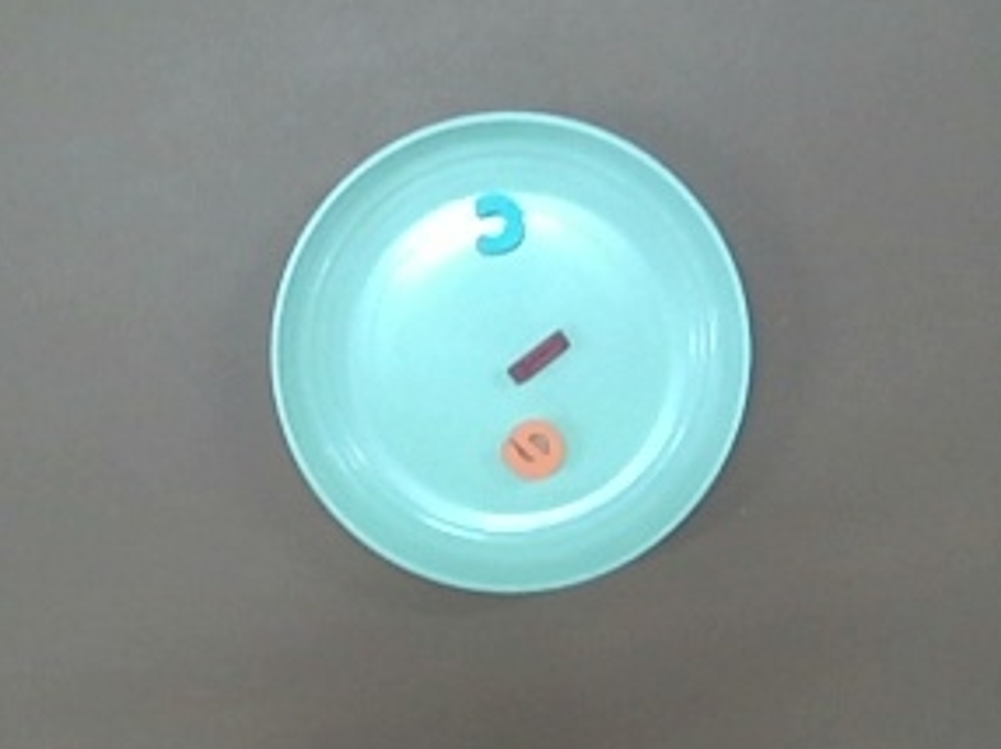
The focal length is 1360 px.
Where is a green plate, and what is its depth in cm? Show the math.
Location: (397, 365)
Edges: (511, 113), (511, 593)
Span in pixels = 593 - 113 = 480 px
Physical span ≈ 19.8 cm
Distance = focal length × physical span / span in pixels = 1360 × 19.8 / 480 = 56.1 cm
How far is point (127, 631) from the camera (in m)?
0.60
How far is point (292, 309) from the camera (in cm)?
56.0
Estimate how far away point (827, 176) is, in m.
0.57
